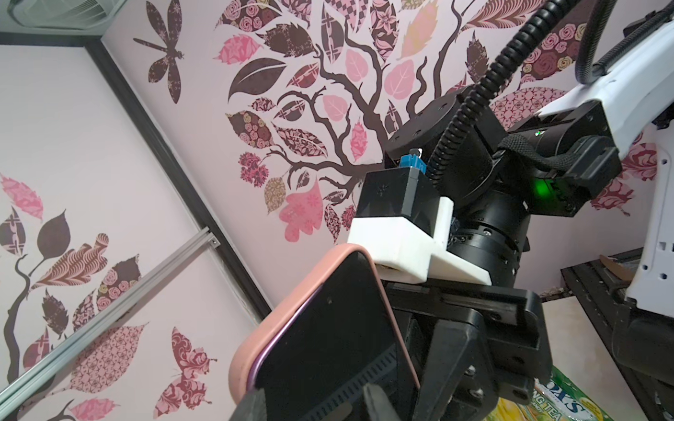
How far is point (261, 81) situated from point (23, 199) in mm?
504

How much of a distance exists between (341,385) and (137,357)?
686mm

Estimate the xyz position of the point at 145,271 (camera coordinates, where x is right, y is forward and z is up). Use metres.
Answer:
(-0.441, 0.696, -0.130)

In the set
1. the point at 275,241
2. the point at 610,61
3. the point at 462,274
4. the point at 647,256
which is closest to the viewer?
the point at 462,274

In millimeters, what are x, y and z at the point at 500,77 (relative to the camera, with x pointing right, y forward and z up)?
(71, 151, 54)

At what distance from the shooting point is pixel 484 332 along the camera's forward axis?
7.12 inches

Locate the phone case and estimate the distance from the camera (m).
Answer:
[242, 369], 0.096 m

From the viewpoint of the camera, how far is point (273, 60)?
0.689m

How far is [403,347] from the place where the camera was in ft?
0.517

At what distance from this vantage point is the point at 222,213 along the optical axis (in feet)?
2.865

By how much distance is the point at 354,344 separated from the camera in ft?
0.426

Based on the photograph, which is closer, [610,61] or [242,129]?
[610,61]

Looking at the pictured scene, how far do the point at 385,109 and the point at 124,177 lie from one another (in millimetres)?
617

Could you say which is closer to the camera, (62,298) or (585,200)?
(585,200)

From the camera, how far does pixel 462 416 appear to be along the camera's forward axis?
0.186 meters

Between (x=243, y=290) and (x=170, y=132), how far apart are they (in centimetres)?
45.7

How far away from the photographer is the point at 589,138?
252 millimetres

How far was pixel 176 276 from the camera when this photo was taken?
0.764 metres
